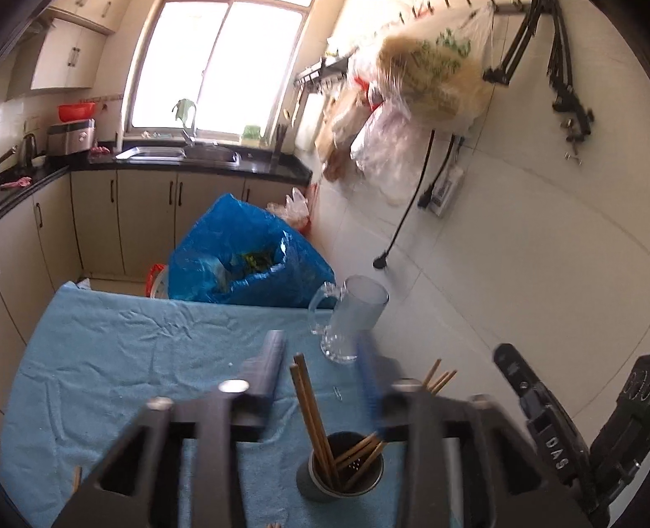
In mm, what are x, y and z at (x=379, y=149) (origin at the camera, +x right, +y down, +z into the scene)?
(129, -272, 550)

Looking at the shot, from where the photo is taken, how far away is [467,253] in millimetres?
438

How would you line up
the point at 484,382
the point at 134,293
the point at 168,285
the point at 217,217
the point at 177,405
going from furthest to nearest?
the point at 134,293, the point at 217,217, the point at 168,285, the point at 484,382, the point at 177,405

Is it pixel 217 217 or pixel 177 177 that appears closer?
pixel 217 217

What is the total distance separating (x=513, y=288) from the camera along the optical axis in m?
0.339

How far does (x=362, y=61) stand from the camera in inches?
15.51

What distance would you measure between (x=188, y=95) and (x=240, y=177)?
0.936m

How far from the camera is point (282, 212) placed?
115.9 cm

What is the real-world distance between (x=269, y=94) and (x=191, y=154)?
762 millimetres

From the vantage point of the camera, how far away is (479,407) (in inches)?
2.53

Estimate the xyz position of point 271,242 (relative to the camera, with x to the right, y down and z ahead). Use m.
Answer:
(-0.158, -0.064, 0.741)

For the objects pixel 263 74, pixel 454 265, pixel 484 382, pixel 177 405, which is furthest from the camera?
pixel 263 74

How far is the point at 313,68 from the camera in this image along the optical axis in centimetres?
104.2

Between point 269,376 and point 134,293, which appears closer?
point 269,376

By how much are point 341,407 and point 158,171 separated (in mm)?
1312

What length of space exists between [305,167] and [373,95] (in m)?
0.904

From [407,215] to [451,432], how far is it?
1.915ft

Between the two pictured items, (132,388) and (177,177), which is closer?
(132,388)

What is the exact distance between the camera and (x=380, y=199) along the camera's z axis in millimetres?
722

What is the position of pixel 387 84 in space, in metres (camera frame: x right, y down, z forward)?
(0.122, -0.348, 0.393)

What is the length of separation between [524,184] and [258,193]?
1.217 m

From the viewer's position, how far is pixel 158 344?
35.1 cm

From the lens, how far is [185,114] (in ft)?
3.951
